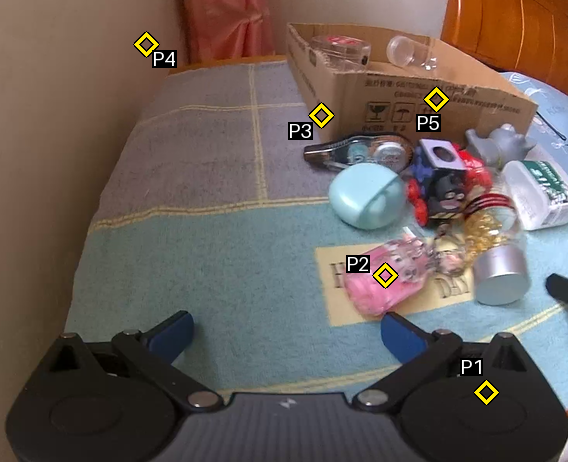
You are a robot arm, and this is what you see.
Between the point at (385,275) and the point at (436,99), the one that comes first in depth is the point at (385,275).
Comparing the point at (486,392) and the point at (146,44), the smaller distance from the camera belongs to the point at (486,392).
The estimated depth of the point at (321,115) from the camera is 22.6 centimetres.
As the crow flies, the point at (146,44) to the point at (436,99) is 48.4 centimetres.
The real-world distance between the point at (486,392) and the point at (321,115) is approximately 22.4 centimetres.
